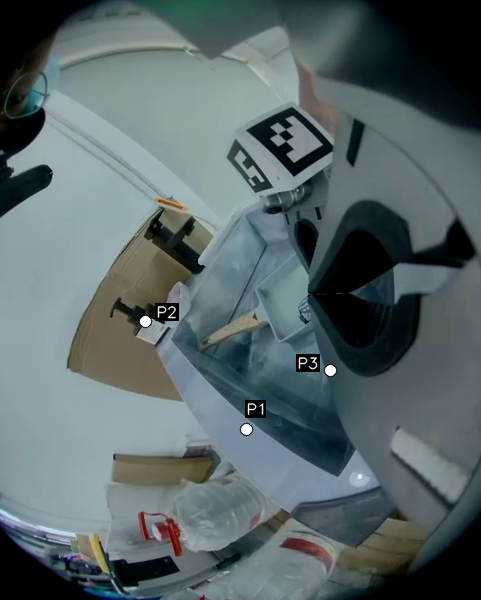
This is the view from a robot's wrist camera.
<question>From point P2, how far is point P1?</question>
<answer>The distance from point P2 to point P1 is 29.5 cm.</answer>
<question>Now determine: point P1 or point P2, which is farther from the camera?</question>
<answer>Comparing how far point P1 and point P2 are from the camera, the farther is point P2.</answer>
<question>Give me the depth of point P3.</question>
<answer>The distance between the camera and point P3 comes out to 5.4 cm.</answer>
